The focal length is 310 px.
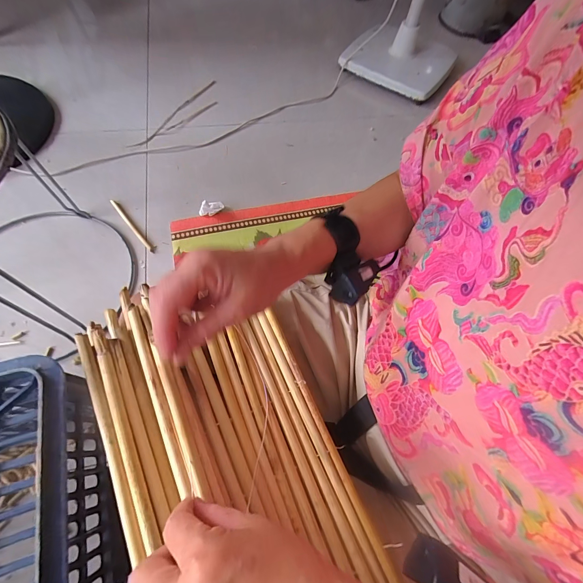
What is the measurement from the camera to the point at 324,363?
1.384 feet

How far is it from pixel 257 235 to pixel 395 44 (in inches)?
33.51

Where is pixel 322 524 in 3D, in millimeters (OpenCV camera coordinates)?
(31, 230, 303)

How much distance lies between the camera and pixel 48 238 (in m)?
0.637

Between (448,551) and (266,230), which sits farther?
(266,230)

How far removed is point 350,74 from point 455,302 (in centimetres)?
107.0

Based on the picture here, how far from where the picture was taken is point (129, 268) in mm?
653

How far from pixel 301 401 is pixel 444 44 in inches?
60.63

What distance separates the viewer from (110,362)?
0.311 metres

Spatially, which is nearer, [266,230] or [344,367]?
[344,367]

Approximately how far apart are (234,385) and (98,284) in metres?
0.441

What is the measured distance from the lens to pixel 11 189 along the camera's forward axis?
0.856 meters

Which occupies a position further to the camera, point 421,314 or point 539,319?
point 421,314

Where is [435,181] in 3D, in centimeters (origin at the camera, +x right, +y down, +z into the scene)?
(13.6, -10.4, 29.1)

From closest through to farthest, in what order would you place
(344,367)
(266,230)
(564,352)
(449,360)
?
(564,352) < (449,360) < (344,367) < (266,230)

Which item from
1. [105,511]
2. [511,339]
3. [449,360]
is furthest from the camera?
[105,511]

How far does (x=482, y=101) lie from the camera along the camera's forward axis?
0.752ft

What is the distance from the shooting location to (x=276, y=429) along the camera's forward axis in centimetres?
33.5

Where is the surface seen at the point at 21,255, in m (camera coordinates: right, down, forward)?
(-0.522, -0.070, 0.594)

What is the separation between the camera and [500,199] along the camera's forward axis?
21.0 cm

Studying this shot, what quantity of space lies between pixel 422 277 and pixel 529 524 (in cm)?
18.4

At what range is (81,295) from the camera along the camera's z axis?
0.601m

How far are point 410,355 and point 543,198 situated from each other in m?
0.167
